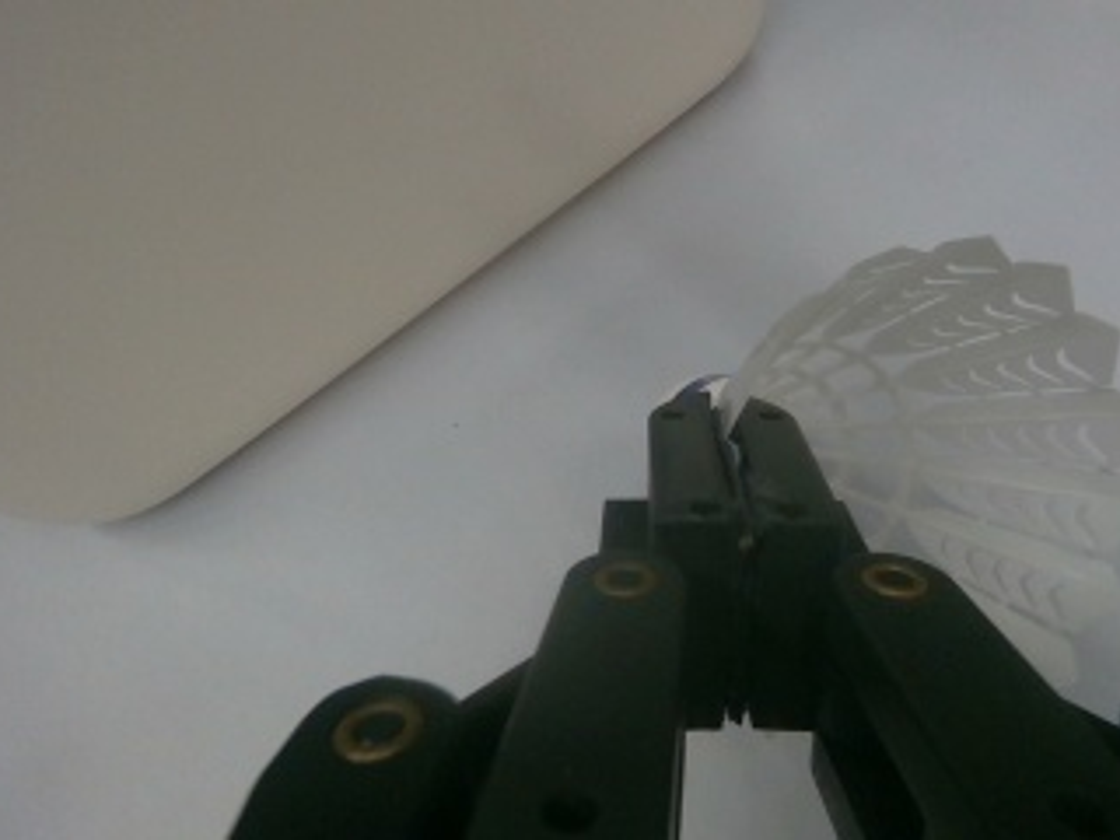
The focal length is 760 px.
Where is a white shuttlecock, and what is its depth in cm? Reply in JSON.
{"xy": [964, 435], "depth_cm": 15.8}
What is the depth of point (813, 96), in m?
0.229
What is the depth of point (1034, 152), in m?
0.212
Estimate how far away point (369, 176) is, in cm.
15.3
